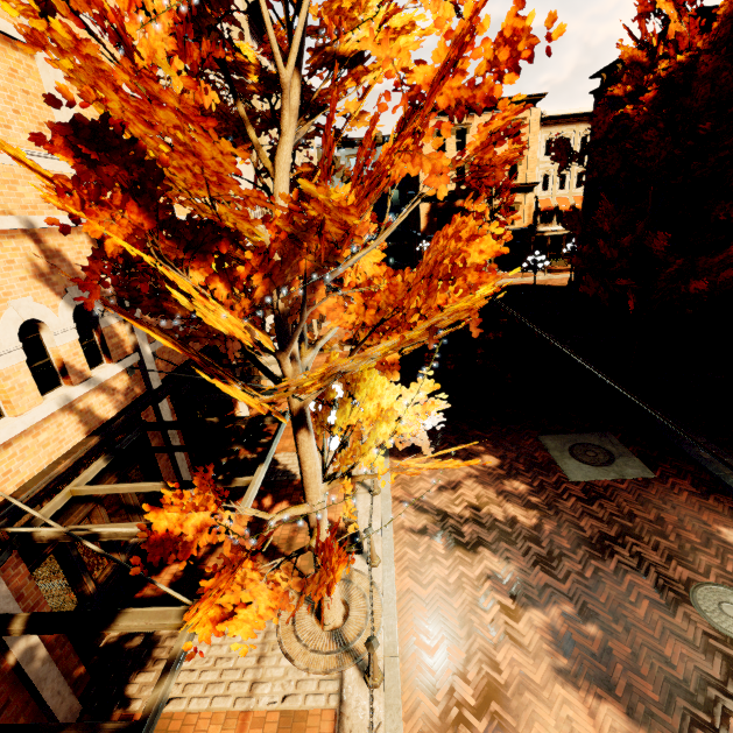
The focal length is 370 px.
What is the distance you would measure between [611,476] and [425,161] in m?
9.52

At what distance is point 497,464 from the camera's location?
10041 millimetres

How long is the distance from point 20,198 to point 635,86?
14819 millimetres

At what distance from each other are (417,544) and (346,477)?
3.98m

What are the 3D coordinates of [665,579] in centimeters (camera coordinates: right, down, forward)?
(538, 382, 668)

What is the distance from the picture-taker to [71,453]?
5.65 metres

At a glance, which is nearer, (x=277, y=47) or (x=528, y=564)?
(x=277, y=47)

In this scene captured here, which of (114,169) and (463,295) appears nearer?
(114,169)

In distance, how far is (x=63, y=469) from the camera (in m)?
5.46

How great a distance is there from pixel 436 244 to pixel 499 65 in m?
1.17

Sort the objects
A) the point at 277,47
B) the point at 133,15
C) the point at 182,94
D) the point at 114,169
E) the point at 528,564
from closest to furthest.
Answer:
the point at 182,94 < the point at 114,169 < the point at 133,15 < the point at 277,47 < the point at 528,564

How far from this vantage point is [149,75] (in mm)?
1799

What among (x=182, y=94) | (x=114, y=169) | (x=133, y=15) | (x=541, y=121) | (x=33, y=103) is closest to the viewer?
(x=182, y=94)

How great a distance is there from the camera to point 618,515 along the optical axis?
318 inches

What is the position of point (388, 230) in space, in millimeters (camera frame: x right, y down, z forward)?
(240, -1457, 3972)

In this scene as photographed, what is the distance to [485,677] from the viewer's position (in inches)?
218

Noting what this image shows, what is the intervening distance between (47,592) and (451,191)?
38.3 metres

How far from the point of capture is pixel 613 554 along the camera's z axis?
7.24 metres

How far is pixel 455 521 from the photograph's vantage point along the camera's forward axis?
8343 mm

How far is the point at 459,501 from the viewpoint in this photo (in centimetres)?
889

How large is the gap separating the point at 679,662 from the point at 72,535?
8.32 meters

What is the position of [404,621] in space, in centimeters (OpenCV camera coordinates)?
(67, 437, 641)

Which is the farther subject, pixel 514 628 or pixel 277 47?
pixel 514 628
